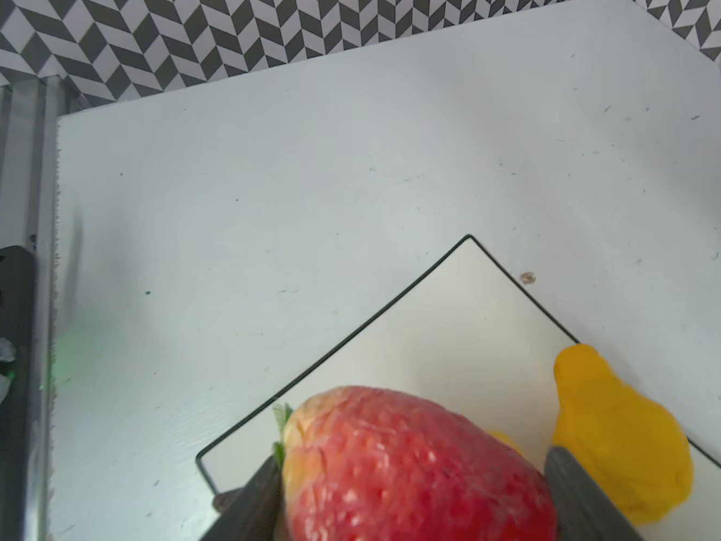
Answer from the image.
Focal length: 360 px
How far does the point at (371,18) lie from the point of view of this shot, in millimeters? 471 millimeters.
Along the viewing direction, how far away is the point at (586,189), in millimeters? 309 millimeters.
Check: the point at (652,392) nearer than 100 millimeters to camera? Write 1 for yes and 0 for no. 0
More than 100 millimeters between the camera and the yellow pear seen at (619,436)? Write 1 for yes and 0 for no. 1
Depth order question: does the point at (671,481) come after the point at (313,168) going away from the camera? Write 1 for yes and 0 for no. 0
